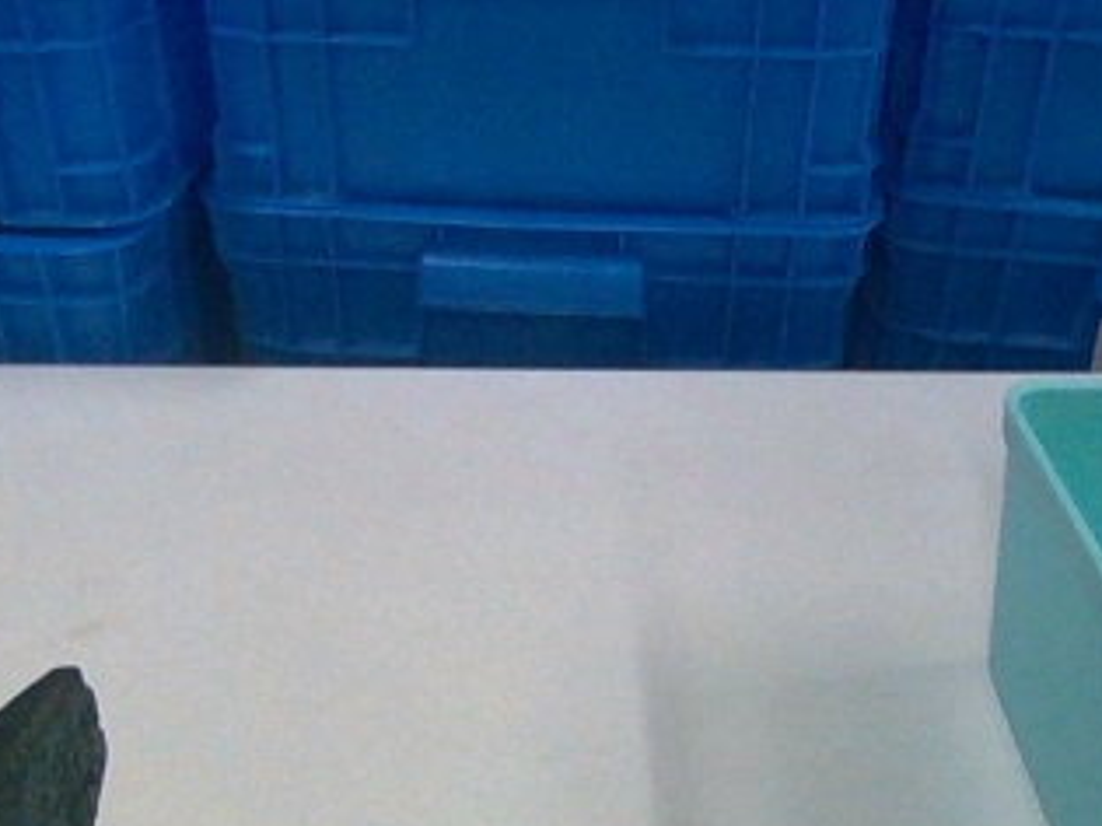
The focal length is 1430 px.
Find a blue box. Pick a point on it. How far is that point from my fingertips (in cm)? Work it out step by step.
Where the fingertips would meet: pixel (692, 688), depth ~ 10.0 cm
Blue box: pixel (453, 288), depth ~ 65.7 cm
Ahead = object depth - fingertip depth = 65.7 - 10.0 = 55.7 cm
Right of the fingertips ~ -6.2 cm
Down from the fingertips ~ -5.9 cm
Total distance = sqrt(ahead**2 + right**2 + down**2) = sqrt(55.7**2 + (-6.2)**2 + (-5.9)**2) = 56.4 cm
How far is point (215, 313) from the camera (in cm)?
69.9
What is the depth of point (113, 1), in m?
0.579
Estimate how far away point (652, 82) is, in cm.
61.4
